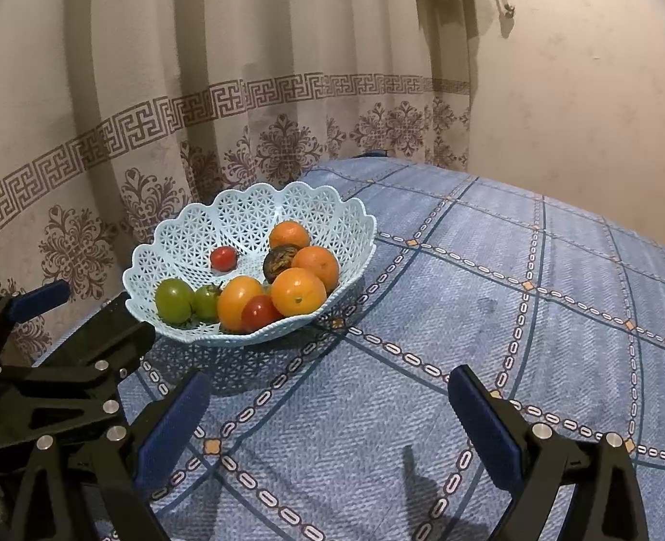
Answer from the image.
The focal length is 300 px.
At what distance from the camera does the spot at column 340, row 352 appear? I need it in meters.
0.198 m
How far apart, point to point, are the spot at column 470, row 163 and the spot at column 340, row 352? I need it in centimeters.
107.9 cm
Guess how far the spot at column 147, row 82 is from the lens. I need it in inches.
8.9 in
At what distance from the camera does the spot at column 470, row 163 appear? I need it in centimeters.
101.3 cm
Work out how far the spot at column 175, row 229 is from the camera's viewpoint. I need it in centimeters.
27.6 cm
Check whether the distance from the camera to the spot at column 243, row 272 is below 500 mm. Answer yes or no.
Yes
